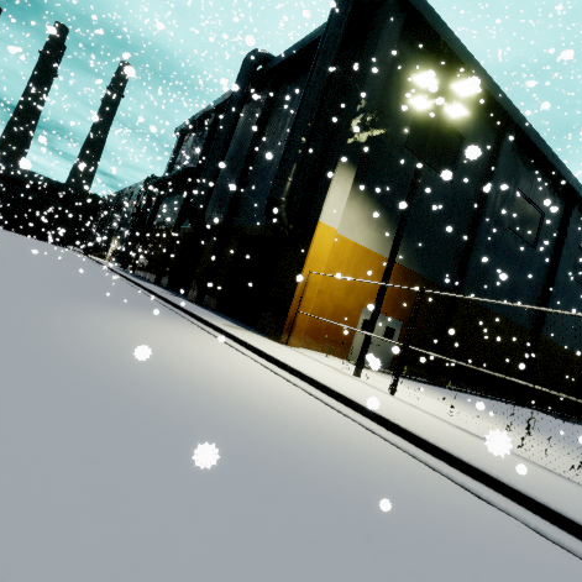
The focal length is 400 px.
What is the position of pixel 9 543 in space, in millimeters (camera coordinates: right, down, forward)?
(-1480, 1334, 2308)

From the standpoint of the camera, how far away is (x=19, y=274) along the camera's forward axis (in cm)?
1404

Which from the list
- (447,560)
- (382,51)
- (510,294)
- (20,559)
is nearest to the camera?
(20,559)

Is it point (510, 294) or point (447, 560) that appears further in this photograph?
point (510, 294)

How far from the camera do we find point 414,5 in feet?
51.6

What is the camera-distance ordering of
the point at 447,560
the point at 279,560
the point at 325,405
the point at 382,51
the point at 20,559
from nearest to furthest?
the point at 20,559, the point at 279,560, the point at 447,560, the point at 325,405, the point at 382,51

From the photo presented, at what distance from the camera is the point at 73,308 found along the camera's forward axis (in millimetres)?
10660

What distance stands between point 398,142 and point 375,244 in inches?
190

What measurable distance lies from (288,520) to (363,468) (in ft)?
6.58

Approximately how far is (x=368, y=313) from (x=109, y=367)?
13530mm

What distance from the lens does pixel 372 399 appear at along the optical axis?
15.6ft

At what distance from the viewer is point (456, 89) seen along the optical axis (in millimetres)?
12011

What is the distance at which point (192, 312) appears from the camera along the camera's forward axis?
55.8ft

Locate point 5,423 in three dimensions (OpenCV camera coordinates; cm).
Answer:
(-238, 110, 362)

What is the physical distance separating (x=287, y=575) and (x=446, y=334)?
19.8 metres

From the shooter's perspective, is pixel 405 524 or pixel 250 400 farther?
pixel 250 400

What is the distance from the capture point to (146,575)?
234cm

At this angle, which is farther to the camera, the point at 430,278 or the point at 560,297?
the point at 560,297

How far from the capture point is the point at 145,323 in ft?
38.9

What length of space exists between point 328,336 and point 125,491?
14.1 metres

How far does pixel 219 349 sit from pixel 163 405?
603 centimetres

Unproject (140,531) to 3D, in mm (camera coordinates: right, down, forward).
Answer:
(-944, 1532, 2688)

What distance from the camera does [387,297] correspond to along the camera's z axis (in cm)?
1846
